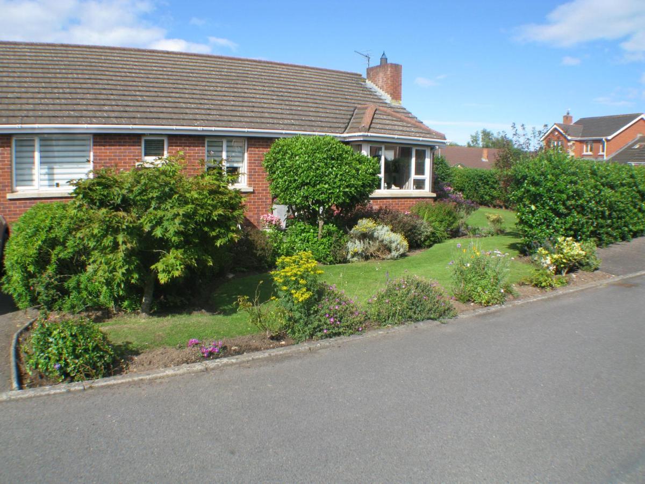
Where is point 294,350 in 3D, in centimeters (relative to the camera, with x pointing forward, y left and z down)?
(697, 35, 139)

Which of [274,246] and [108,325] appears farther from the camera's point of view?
[274,246]

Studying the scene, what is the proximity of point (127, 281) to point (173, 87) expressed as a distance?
9047mm

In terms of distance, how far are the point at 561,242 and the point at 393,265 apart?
3.67m

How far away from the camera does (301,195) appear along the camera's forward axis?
40.8 feet

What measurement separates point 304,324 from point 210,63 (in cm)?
1333

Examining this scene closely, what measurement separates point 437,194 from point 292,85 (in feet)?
21.8

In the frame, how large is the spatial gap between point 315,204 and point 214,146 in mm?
3764

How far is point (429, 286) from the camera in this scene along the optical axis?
8812 mm

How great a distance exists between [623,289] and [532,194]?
133 inches

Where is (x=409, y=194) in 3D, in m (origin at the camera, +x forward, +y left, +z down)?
(17.64, -2.81, -1.52)

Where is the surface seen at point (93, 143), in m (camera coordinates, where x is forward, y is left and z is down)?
(13.23, 5.55, -2.39)

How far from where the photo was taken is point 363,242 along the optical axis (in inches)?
528

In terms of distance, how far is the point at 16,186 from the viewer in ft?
41.4

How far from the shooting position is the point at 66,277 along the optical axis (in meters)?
8.42

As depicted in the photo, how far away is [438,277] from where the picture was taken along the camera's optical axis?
1130 cm

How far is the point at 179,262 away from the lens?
24.7ft

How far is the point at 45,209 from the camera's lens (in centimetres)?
884

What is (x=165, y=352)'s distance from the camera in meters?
6.68

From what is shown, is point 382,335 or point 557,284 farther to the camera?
point 557,284

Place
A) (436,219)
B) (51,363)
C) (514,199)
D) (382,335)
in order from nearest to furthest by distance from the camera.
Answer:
(51,363)
(382,335)
(514,199)
(436,219)

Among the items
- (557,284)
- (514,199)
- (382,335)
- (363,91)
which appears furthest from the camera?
(363,91)
